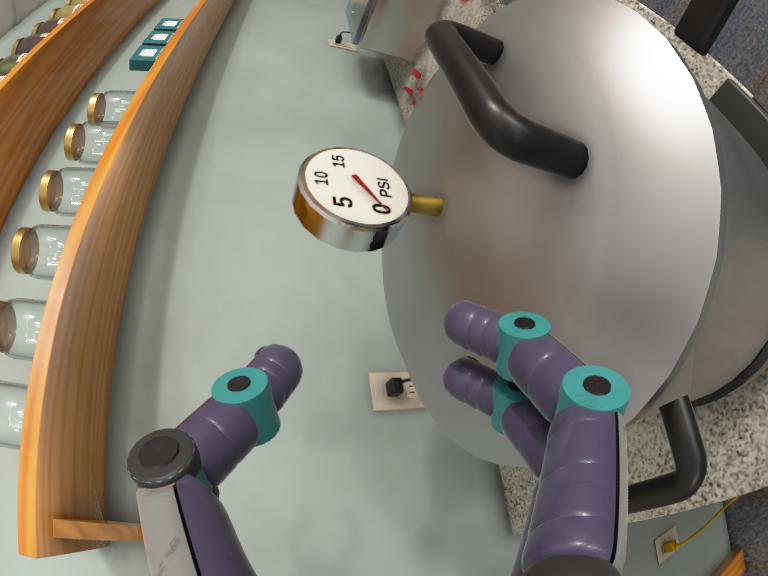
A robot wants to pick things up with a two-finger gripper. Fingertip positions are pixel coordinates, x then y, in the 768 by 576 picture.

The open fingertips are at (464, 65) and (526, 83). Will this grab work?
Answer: No

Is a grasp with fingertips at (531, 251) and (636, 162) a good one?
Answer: No

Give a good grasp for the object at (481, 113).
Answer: [[473, 143], [542, 40]]

